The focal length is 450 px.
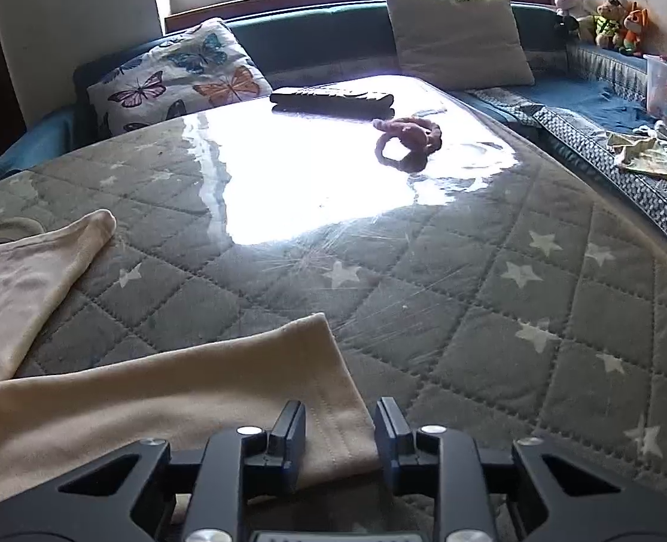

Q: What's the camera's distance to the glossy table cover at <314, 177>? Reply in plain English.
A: It's 356mm away.
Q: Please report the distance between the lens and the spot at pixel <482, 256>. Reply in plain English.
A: Its depth is about 250mm.
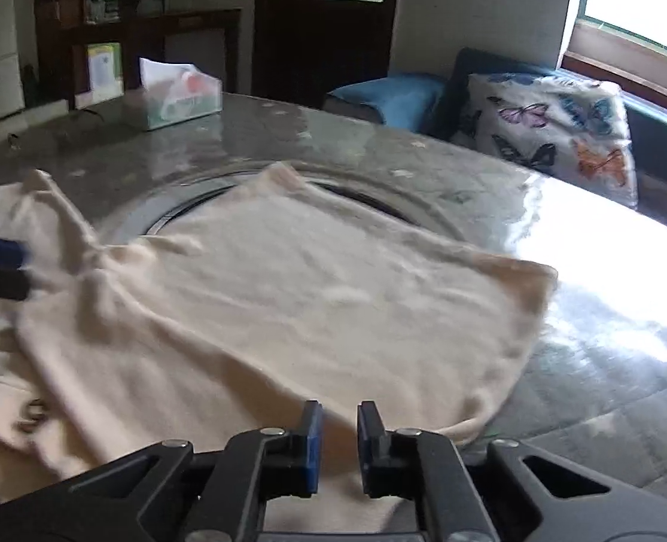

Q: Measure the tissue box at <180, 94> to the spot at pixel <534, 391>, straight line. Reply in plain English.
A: They're about 562mm apart.
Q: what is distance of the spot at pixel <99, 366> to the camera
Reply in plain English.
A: It's 213mm away.
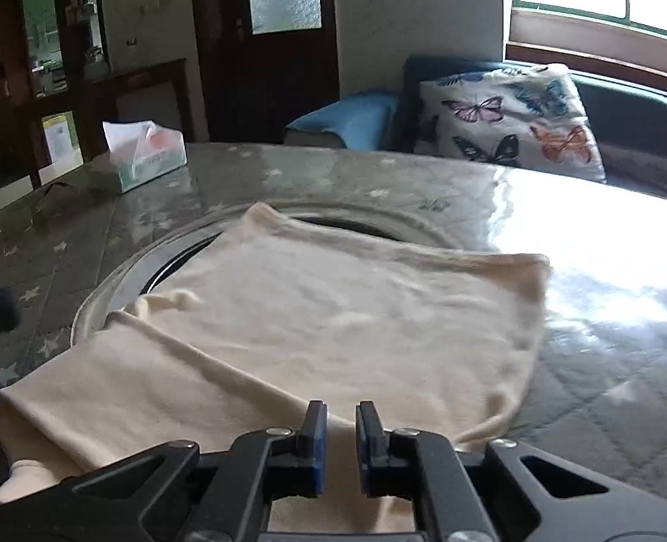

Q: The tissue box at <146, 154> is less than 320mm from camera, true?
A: no
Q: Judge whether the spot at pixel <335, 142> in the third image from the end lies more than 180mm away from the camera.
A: yes
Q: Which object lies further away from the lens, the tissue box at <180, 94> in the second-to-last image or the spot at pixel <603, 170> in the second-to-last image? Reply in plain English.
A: My answer is the spot at pixel <603, 170> in the second-to-last image.
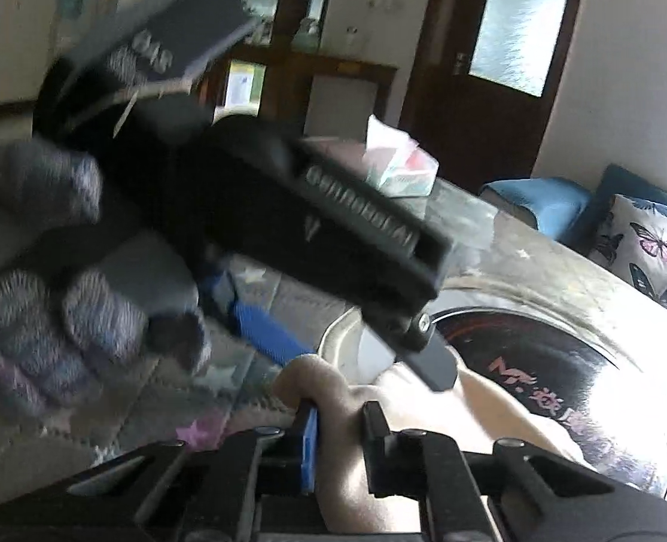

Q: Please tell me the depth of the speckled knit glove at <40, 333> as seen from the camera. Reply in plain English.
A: 105mm.
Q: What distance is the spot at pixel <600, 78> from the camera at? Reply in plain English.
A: I'd say 1586mm.
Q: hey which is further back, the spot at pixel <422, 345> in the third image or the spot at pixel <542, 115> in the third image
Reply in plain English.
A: The farther one is the spot at pixel <542, 115> in the third image.
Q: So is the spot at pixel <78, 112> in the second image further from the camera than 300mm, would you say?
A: yes
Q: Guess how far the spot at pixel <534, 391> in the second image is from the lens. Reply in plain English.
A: Somewhere near 227mm.
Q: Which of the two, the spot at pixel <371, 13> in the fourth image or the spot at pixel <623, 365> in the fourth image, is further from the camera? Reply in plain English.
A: The spot at pixel <371, 13> in the fourth image, by depth.
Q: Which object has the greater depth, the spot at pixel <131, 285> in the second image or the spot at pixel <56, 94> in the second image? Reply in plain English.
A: The spot at pixel <56, 94> in the second image sits farther back.
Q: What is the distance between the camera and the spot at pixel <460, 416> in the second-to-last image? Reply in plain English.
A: 208mm.
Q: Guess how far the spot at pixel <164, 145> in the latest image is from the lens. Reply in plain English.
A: 119mm from the camera.
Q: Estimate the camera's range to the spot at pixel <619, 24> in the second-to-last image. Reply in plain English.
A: About 1753mm from the camera.
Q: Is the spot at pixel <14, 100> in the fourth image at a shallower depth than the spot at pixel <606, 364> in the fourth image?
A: no
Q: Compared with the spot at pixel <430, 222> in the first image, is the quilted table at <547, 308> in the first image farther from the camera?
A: no
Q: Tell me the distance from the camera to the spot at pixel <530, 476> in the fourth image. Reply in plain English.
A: Somewhere near 68mm.
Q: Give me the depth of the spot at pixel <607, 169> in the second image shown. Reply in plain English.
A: Roughly 1259mm.
